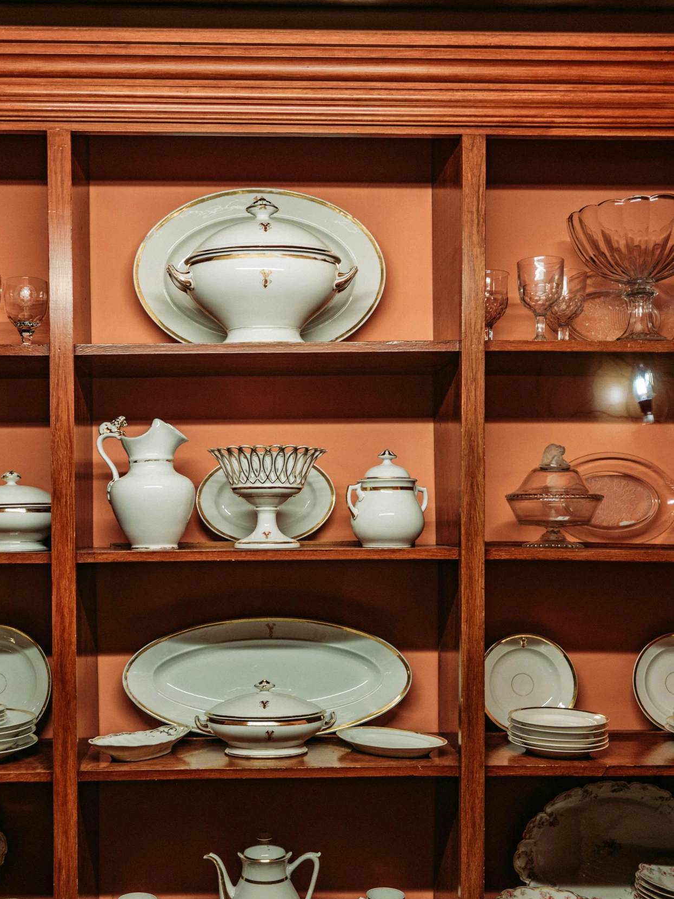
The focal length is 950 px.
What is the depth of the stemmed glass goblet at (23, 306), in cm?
196.6
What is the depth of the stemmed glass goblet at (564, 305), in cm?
203.5
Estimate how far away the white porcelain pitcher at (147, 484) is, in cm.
196.1
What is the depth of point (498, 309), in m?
2.04
